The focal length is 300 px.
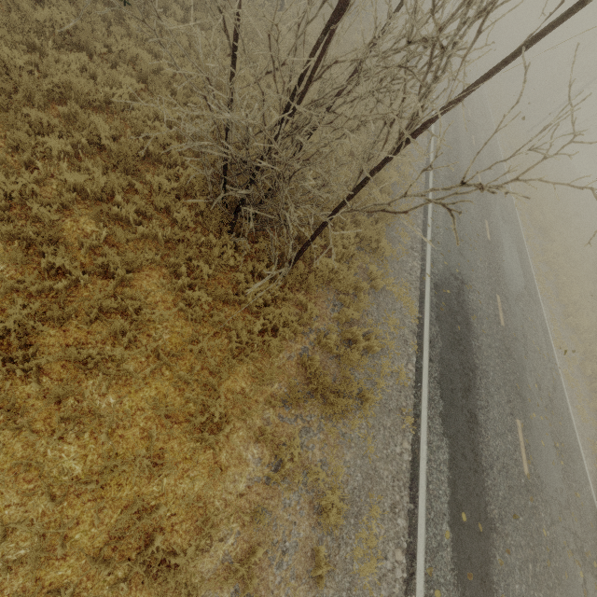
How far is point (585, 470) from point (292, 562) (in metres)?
10.7

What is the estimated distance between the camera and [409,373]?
788 cm

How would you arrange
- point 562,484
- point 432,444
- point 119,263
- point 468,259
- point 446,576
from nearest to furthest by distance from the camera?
point 119,263, point 446,576, point 432,444, point 562,484, point 468,259

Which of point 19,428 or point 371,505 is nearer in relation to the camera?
point 19,428

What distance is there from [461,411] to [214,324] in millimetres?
6793

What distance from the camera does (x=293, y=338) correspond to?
6.63 meters

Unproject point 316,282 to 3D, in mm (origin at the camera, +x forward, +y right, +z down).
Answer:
(7395, 451, -404)

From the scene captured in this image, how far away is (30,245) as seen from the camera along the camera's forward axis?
506 centimetres

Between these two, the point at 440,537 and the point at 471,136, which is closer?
the point at 440,537

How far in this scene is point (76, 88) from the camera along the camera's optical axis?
6.34 meters

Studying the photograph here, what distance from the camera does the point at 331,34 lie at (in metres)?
3.90

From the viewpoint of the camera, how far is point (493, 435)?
809cm

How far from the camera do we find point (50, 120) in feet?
19.8

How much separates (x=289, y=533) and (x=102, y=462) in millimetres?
3155

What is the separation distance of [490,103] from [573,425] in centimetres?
3388

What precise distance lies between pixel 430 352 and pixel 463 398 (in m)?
1.47

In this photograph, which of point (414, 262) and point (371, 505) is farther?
point (414, 262)

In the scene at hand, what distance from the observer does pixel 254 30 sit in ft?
39.1

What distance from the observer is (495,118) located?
28.9 m

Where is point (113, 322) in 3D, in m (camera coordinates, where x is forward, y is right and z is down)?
(5.20, -3.23, 0.41)

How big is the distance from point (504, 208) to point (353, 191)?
16733 mm

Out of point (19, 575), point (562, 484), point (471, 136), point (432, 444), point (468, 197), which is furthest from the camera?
point (471, 136)

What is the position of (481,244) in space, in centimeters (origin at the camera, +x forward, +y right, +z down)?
(1327, 815, -239)
